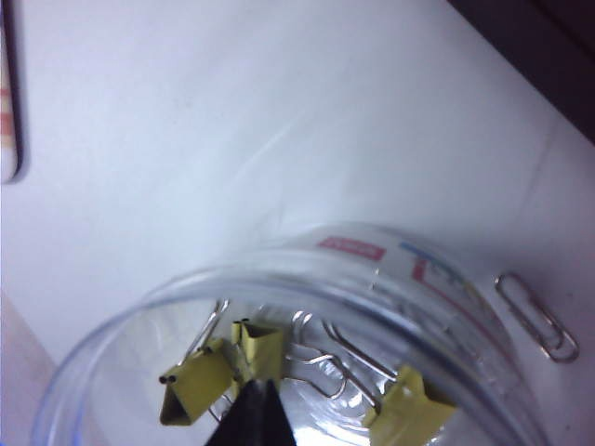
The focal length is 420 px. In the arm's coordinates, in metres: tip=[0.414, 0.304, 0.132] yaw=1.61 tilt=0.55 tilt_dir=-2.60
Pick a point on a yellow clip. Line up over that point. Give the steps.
Yellow clip: at (197, 381)
Spot straight below the gripper: (308, 334)
Error right in the picture ≈ -0.030 m
Error up in the picture ≈ -0.013 m
Picture right, in the arm's axes = (cos(yaw), sin(yaw)) = (cos(1.61), sin(1.61)) = (-0.039, 0.999)
Picture up, in the arm's axes = (-sin(yaw), cos(yaw)) = (-0.999, -0.039)
Move = error right * picture right + error up * picture up = -0.030 * (-0.039, 0.999) + (-0.013) * (-0.999, -0.039) = (0.014, -0.029) m
Goal = tip + move = (0.414, 0.304) + (0.014, -0.029) = (0.428, 0.275) m
Length of the move = sqrt(0.014^2 + (-0.029)^2) = 0.032 m
Already lined up (within 0.02 m)? 0.032 >= 0.02, so no
